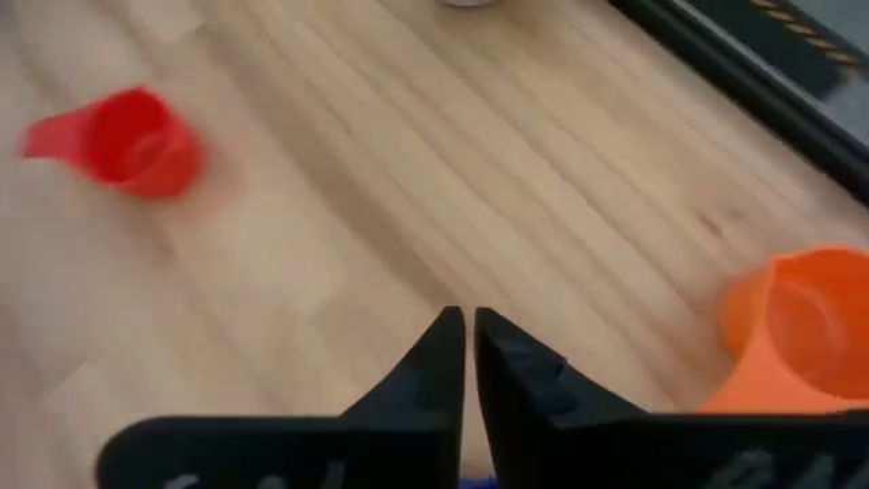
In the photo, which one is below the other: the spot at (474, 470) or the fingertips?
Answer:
the spot at (474, 470)
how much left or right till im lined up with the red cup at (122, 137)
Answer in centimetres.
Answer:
left by 24.8
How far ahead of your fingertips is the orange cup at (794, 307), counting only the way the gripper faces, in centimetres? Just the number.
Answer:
15.8
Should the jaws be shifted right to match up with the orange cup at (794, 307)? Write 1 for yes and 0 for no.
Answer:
1
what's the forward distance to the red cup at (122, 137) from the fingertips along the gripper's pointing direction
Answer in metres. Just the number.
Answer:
0.248
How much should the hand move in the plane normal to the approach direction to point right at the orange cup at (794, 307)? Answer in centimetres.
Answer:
right by 22.9 and down by 8.2
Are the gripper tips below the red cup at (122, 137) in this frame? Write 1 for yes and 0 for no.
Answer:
1
